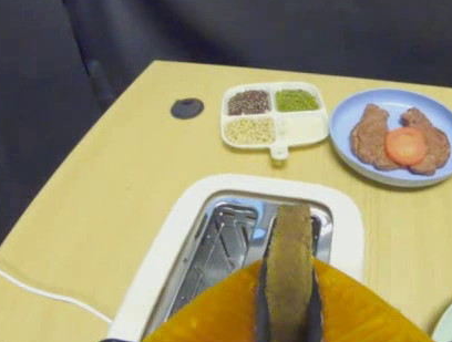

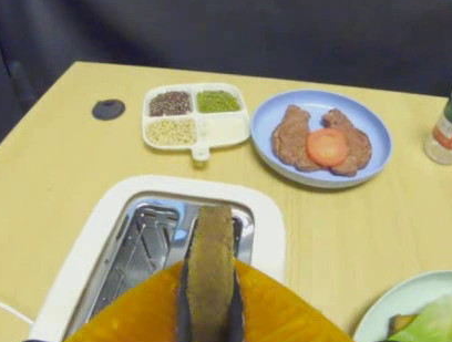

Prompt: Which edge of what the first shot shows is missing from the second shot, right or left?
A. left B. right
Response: A.

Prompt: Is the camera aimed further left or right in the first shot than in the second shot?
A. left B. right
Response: A.

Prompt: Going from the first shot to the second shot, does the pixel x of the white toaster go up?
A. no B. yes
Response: A.

